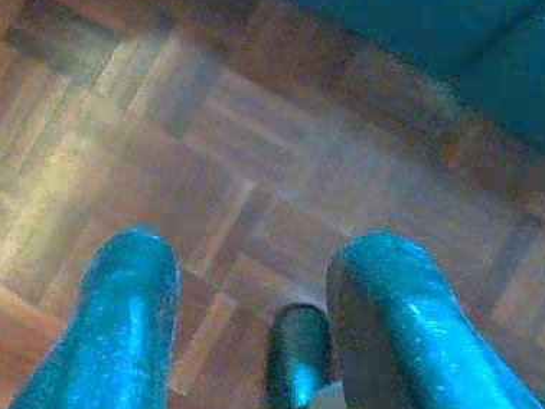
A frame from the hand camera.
farther from viewpoint pixel (402, 301) vs pixel (261, 370): pixel (261, 370)
spatial distance pixel (402, 301) to pixel (450, 221) (inches): 25.0
pixel (111, 45) z-depth (inches): 25.8
pixel (206, 306) camera depth (inches): 25.7
depth at pixel (287, 38) (inches): 26.5
pixel (248, 235) distance from viewpoint (inches): 25.9
distance between pixel (206, 306) and pixel (287, 38) (inches): 12.5
Euclidean distance pixel (261, 370) to pixel (248, 235) (inches): 6.1
